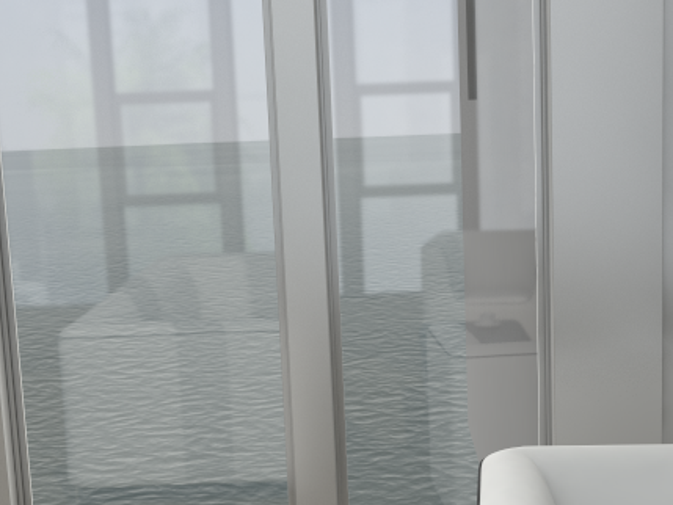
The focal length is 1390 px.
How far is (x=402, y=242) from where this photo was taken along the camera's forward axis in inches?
153

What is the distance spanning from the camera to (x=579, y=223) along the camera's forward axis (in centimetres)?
375

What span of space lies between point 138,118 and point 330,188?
0.56m

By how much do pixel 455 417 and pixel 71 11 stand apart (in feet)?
5.04

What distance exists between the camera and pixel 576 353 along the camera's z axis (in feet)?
12.4

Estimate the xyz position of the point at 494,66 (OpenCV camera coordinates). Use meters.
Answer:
(0.43, -0.50, 3.83)

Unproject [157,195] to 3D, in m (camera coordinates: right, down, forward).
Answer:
(-0.49, -0.16, 3.89)

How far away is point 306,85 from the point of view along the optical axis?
3.73m

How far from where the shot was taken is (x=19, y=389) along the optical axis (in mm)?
3955

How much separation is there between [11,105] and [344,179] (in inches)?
36.5

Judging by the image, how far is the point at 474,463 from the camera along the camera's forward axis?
395 centimetres

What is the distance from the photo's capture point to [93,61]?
3.86 metres

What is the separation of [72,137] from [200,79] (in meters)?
0.38

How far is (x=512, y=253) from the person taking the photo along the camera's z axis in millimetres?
3883

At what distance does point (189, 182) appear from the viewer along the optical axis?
3.88m

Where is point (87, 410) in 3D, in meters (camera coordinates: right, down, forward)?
(-0.71, 0.45, 3.96)

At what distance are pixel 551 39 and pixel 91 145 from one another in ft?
4.18

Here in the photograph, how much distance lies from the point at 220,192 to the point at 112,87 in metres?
0.40
